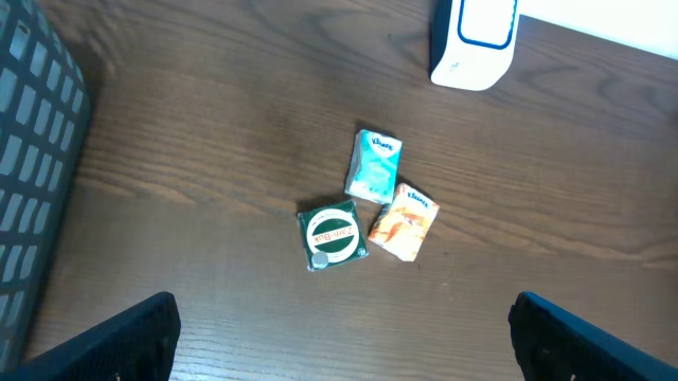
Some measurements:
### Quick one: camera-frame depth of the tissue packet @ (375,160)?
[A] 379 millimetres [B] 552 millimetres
[A] 379 millimetres

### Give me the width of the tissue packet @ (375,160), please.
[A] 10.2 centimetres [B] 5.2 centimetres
[B] 5.2 centimetres

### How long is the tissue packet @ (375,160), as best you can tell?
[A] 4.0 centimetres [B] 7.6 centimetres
[B] 7.6 centimetres

